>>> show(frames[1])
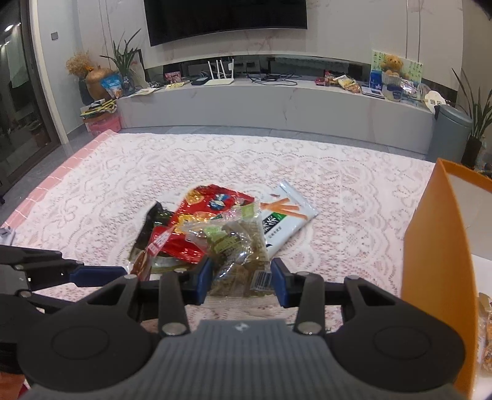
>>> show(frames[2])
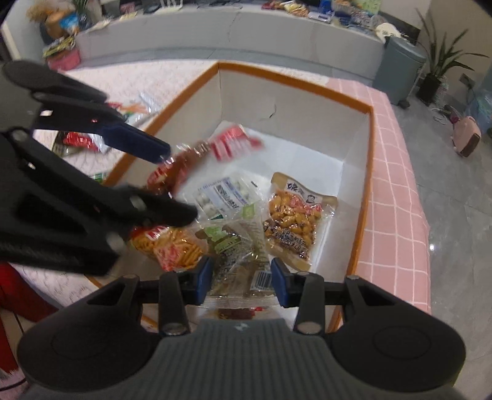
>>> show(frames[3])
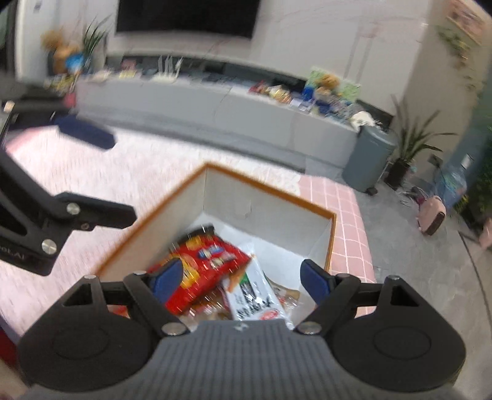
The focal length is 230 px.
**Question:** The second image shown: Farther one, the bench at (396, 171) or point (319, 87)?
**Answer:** It would be the bench at (396, 171).

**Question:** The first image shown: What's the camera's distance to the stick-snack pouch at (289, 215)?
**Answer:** The depth is 26.8 centimeters.

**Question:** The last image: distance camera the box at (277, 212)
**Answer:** Looks like 34.7 centimeters.

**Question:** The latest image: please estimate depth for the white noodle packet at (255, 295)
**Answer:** It's 25.1 centimeters away.

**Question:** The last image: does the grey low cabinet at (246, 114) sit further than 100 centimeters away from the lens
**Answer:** Yes.

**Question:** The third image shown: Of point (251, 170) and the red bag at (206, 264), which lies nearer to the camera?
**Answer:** It looks like the red bag at (206, 264) is nearer.

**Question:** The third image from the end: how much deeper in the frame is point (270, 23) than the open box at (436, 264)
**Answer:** Around 97.2 centimeters deeper.

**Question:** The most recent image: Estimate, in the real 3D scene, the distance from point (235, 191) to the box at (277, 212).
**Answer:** About 7.2 centimeters apart.

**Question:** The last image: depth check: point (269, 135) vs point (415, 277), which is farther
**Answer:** That's point (269, 135).

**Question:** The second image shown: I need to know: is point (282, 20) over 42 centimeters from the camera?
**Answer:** Yes.

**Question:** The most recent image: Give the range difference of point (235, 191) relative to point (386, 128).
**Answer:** Looks like -108.2 centimeters.

